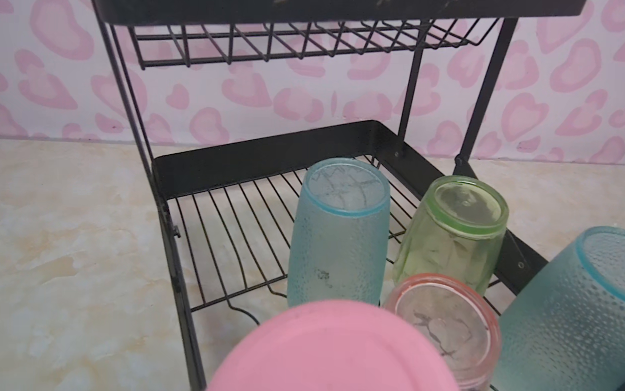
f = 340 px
farther from lens, point x=245, y=96 or point x=14, y=246: Point x=245, y=96.
farther item, point x=347, y=384 vs point x=483, y=231: Point x=483, y=231.
more remote of point x=602, y=232 and point x=164, y=268: Point x=164, y=268.
measured depth of point x=202, y=172: 38.7 cm.
point-to-point distance point x=347, y=384–point x=164, y=268: 31.2 cm.
